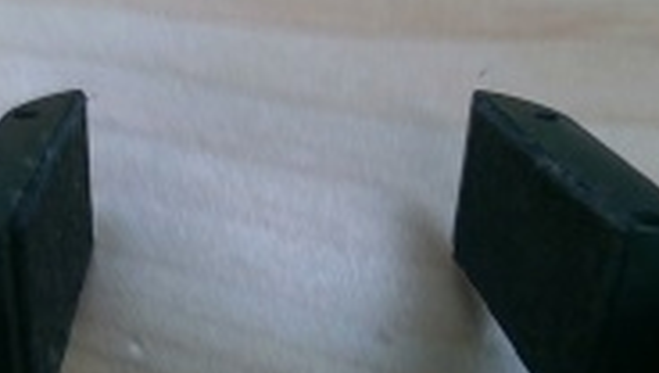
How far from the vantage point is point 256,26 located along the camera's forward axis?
0.12 m

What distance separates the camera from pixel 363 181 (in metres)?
0.12

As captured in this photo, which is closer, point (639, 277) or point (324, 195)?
point (639, 277)

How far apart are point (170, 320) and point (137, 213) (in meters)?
0.02

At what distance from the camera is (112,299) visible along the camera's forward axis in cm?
10.3

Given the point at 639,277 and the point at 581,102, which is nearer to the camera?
the point at 639,277

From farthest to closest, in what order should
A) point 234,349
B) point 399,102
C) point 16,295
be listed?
point 399,102 → point 234,349 → point 16,295

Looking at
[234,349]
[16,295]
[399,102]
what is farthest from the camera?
[399,102]

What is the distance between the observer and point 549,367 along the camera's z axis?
8.1 centimetres

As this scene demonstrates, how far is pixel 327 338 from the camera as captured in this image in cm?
10.6

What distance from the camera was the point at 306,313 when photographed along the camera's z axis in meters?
0.11

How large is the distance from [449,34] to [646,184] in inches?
2.37

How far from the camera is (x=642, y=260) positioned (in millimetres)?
70

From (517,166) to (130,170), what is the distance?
55 mm

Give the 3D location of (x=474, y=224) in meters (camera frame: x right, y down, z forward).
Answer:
(0.017, 0.004, 0.099)

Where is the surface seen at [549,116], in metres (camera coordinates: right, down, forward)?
(0.024, -0.008, 0.090)

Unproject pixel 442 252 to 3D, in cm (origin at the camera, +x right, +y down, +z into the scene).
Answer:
(1.5, 0.9, 11.4)

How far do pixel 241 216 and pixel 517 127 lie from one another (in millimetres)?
42

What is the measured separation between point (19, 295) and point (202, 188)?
0.05 m

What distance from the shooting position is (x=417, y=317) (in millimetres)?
109

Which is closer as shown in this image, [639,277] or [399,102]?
[639,277]

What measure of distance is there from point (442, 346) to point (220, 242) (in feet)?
0.11

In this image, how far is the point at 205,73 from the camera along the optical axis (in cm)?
12.0
